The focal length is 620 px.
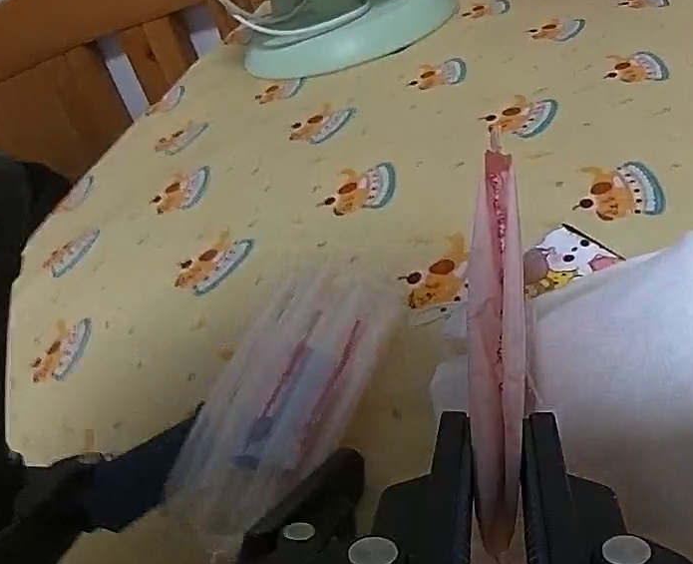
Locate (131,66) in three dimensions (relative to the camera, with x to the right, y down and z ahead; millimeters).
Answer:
(-298, -277, 750)

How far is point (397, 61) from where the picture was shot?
0.388 metres

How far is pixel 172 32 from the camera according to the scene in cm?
69.2

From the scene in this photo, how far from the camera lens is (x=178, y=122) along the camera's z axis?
0.427 meters

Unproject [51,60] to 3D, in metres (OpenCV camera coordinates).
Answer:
(-0.447, -0.309, 0.785)

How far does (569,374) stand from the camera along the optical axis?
0.426 ft

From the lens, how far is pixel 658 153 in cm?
23.6

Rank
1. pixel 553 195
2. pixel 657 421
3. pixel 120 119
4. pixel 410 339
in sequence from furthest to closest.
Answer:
pixel 120 119 > pixel 553 195 > pixel 410 339 > pixel 657 421

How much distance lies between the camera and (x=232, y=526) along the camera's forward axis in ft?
0.522

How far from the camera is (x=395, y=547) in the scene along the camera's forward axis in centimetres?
8.0

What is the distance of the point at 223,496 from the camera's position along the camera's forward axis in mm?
162

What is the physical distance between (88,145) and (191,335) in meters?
0.752

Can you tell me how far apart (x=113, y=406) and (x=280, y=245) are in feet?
0.332

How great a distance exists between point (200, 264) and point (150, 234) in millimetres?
57

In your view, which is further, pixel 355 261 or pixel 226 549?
pixel 355 261

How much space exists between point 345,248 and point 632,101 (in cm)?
15.9

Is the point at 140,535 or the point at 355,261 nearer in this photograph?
the point at 140,535

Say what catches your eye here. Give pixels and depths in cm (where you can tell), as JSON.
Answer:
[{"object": "white foam block", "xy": [659, 380]}, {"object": "flat pink packet", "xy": [500, 330], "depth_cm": 11.3}]
